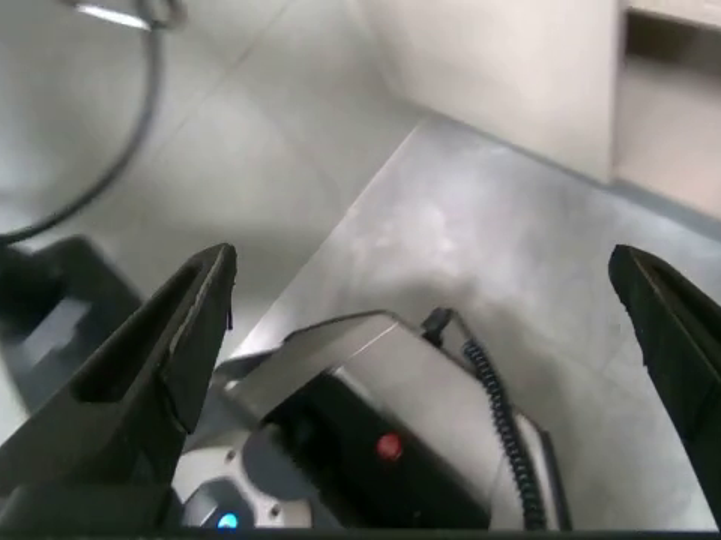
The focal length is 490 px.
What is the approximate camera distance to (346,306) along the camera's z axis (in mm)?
933

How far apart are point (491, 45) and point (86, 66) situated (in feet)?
1.571

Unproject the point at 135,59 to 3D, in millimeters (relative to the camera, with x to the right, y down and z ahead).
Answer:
(-271, -257, 610)

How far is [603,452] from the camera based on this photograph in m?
0.652

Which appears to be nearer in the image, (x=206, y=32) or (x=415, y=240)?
(x=206, y=32)

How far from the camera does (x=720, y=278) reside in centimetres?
65.3

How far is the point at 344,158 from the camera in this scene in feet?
2.962

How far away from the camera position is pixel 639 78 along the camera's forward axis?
2.318ft

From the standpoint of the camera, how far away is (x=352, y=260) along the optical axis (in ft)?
3.146

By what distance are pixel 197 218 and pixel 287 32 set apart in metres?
0.308

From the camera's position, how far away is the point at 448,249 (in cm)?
86.5

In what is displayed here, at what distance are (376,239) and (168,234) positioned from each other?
371 mm

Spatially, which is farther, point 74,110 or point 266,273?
point 266,273

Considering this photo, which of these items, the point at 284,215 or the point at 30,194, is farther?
the point at 284,215

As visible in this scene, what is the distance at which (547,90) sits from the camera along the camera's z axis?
591 millimetres

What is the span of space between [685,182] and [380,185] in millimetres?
528

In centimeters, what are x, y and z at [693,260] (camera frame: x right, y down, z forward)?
(48.1, -1.4, 67.6)

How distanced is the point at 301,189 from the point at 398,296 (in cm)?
25.7

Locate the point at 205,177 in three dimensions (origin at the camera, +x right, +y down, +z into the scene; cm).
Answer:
(-23.0, -13.8, 74.6)

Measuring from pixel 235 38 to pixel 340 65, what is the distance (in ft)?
0.621

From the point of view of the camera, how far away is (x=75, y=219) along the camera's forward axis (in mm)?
661
